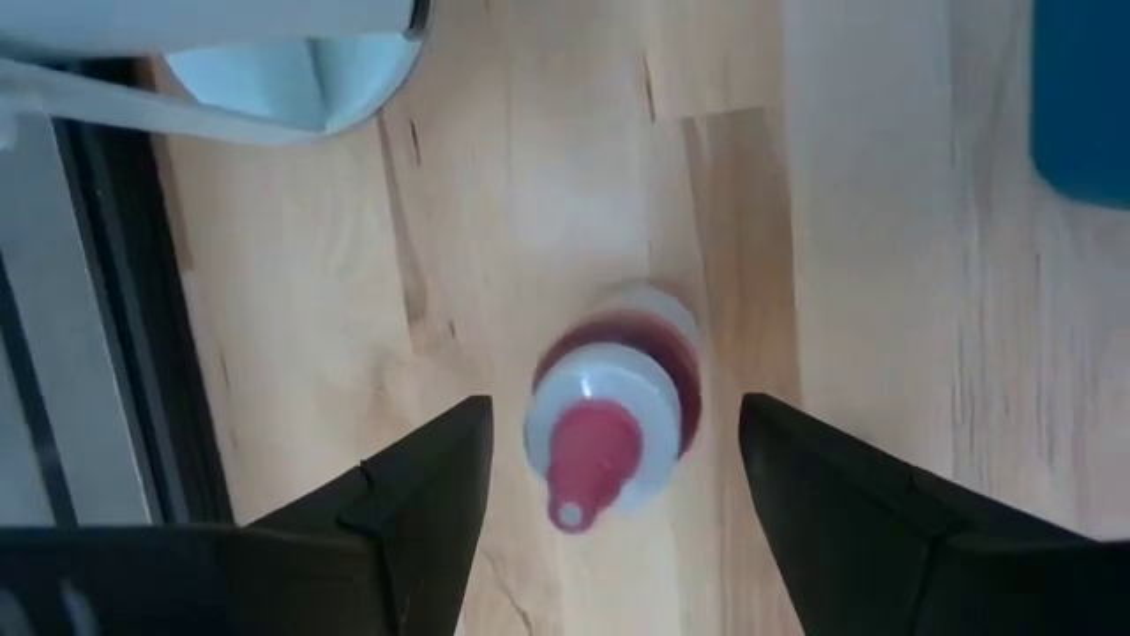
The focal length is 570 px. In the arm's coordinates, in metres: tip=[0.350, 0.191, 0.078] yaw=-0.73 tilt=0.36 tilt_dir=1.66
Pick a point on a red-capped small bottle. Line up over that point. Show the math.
Red-capped small bottle: pixel (610, 416)
Going straight down, the gripper lands at: (622, 423)
Offset right in the picture ≈ 0.000 m
Offset up in the picture ≈ 0.006 m
Picture right, in the arm's axes = (cos(yaw), sin(yaw)) = (cos(-0.73), sin(-0.73)) = (0.745, -0.667)
Picture up, in the arm's axes = (-sin(yaw), cos(yaw)) = (0.667, 0.745)
Move = offset right × picture right + offset up × picture up = 0.000 × (0.745, -0.667) + 0.006 × (0.667, 0.745) = (0.004, 0.004) m
Goal = tip + move = (0.350, 0.191) + (0.004, 0.004) = (0.354, 0.195) m
Distance to move = √(0.004² + 0.004²) = 0.006 m
Lined up already (within 0.02 m)? 0.006 < 0.02, so yes
